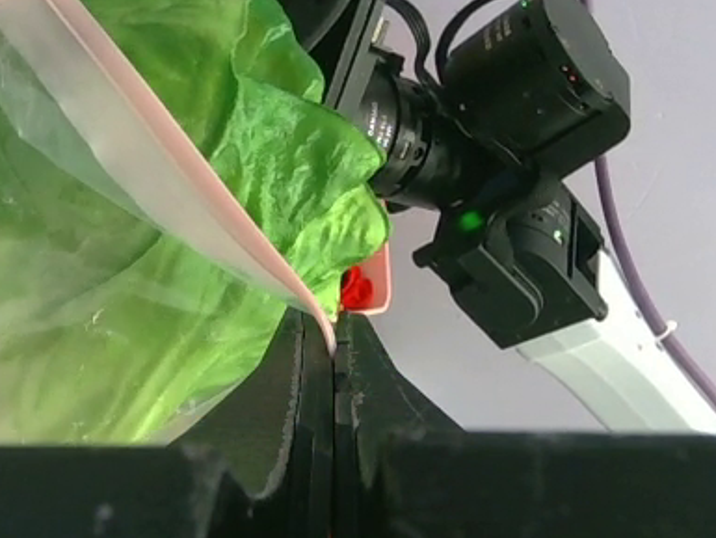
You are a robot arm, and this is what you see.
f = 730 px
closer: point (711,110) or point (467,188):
point (467,188)
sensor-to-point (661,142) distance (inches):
30
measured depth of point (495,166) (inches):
13
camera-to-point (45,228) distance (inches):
6
